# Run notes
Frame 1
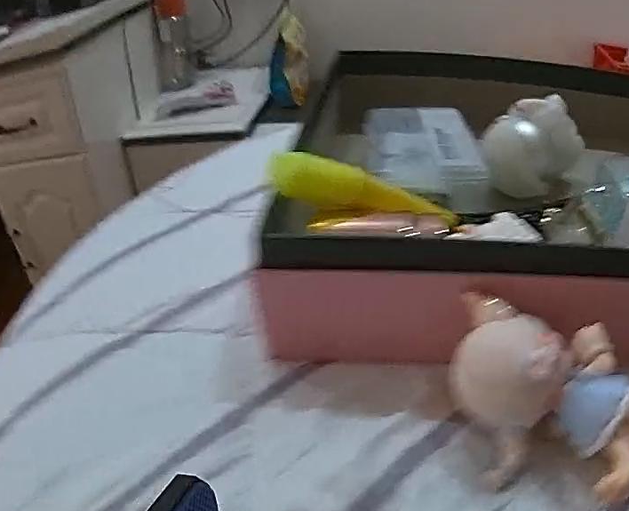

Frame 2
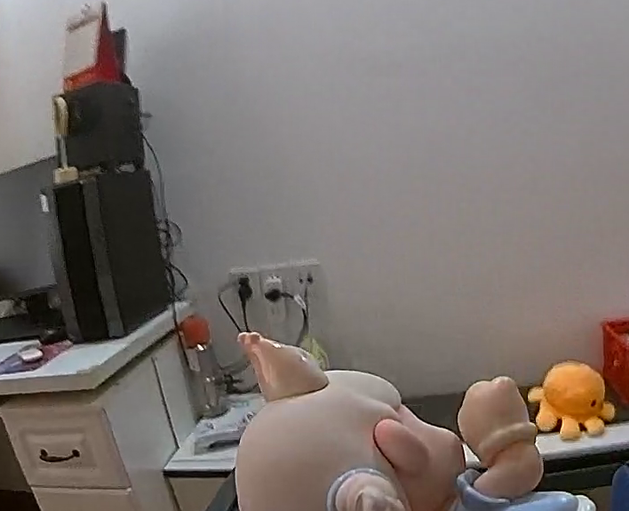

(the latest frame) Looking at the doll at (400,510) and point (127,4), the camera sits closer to the doll at (400,510).
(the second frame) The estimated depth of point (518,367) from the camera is 1.369m.
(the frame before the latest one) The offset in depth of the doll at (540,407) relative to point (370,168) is -0.124m.
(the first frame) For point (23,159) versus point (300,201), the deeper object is point (23,159).
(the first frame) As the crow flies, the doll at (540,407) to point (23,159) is 1.148m.
